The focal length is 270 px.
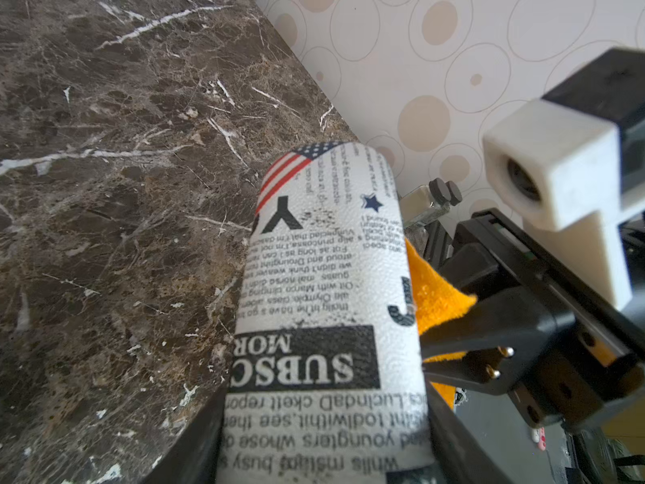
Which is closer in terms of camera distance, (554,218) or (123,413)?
(554,218)

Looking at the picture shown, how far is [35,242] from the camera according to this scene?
0.628 ft

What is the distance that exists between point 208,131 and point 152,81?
0.241ft

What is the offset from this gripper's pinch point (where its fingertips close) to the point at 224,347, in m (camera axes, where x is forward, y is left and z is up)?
(0.148, 0.088, -0.038)

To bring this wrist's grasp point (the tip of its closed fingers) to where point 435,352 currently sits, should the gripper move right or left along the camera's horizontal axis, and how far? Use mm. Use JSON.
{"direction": "right", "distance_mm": 53}

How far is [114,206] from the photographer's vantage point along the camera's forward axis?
23.1 centimetres

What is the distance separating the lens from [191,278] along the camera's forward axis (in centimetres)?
24.8

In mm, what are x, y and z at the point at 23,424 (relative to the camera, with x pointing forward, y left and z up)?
(158, 174, -99)

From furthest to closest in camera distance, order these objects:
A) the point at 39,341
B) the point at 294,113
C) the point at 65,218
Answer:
1. the point at 294,113
2. the point at 65,218
3. the point at 39,341

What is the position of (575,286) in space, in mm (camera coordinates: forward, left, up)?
(121, -114, -19)

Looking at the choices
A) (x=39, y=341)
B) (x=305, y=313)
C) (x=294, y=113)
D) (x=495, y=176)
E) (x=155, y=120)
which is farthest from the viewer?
(x=294, y=113)

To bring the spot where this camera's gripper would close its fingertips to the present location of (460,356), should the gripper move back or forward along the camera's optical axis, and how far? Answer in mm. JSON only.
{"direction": "forward", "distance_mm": 56}

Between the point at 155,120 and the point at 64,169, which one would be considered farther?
the point at 155,120

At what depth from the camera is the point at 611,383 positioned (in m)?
0.109

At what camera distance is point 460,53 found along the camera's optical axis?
48.0 cm

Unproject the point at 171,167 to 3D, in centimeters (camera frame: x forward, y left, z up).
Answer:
(27.8, 15.4, 7.2)

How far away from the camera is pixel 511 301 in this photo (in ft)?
0.396

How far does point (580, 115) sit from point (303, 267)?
0.310ft

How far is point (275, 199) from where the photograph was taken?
0.349 ft

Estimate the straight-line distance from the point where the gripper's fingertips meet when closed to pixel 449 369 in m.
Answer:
0.087

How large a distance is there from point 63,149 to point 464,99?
1.939 feet

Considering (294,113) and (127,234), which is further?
(294,113)

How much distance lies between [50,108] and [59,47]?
0.232 ft

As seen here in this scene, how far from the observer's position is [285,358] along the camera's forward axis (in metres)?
0.076

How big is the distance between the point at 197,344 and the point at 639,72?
0.280 metres

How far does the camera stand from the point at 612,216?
0.088 metres

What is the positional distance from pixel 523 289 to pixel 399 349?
8.3 centimetres
